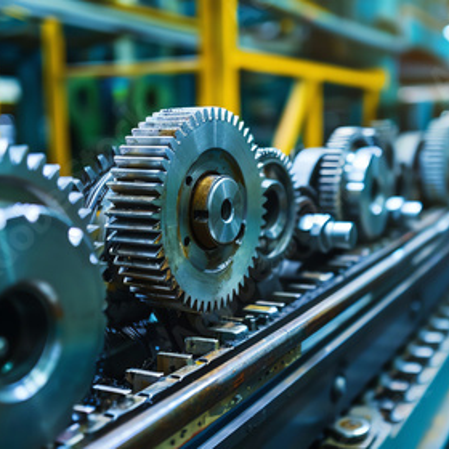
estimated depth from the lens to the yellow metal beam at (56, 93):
279.0 centimeters
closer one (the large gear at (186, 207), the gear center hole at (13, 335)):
the gear center hole
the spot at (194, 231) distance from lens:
81.1 centimeters
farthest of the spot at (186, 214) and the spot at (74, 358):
the spot at (186, 214)
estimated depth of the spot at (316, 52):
336.6 centimeters
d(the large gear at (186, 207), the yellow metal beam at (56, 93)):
216.3 centimeters
